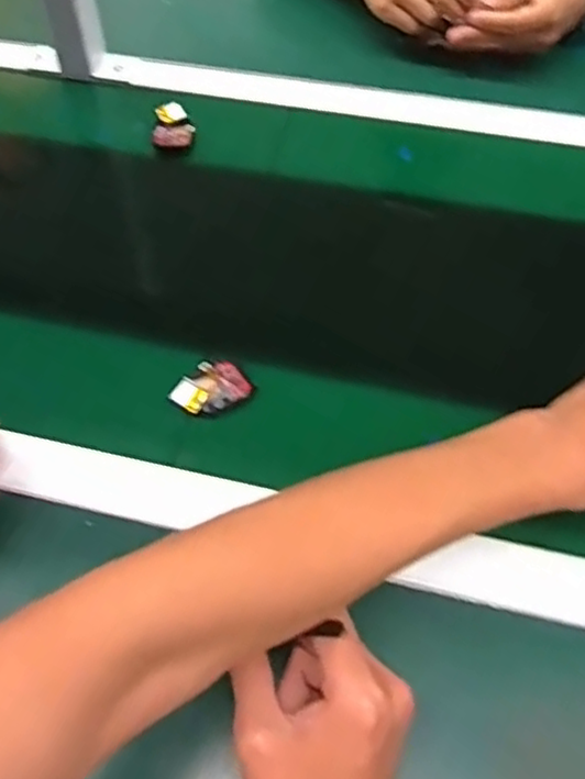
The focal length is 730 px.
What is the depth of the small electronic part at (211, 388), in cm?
53.1
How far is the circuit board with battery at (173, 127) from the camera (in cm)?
70.8
